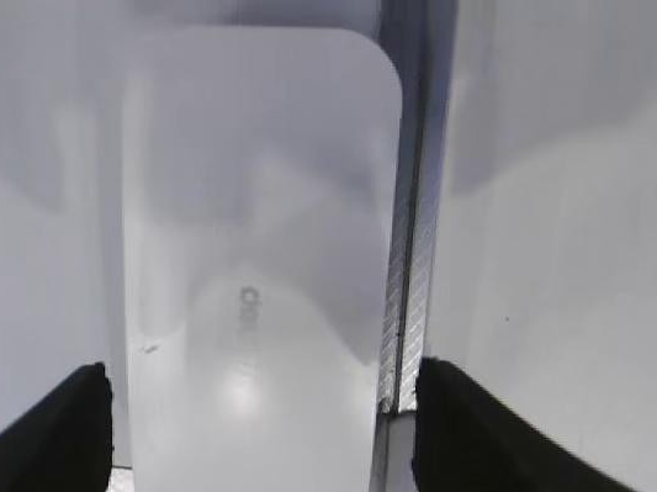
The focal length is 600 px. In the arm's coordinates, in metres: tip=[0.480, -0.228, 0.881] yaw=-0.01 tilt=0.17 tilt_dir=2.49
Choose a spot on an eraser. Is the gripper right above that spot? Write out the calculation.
Eraser: pixel (258, 284)
Going straight down, the gripper lands at: (275, 333)
Error right in the image ~ -0.004 m
Error up in the image ~ 0.013 m
Image right, in the arm's axes = (cos(yaw), sin(yaw)) = (cos(-0.01), sin(-0.01)) = (1.000, -0.010)
Image up, in the arm's axes = (-sin(yaw), cos(yaw)) = (0.010, 1.000)
Move = error right * image right + error up * image up = -0.004 * (1.000, -0.010) + 0.013 * (0.010, 1.000) = (-0.004, 0.013) m
New position = tip + move = (0.480, -0.228) + (-0.004, 0.013) = (0.476, -0.215) m
Length of the move = sqrt((-0.004)**2 + 0.013**2) = 0.014 m
Lined up (within 0.02 m)? 0.014 < 0.02, so yes
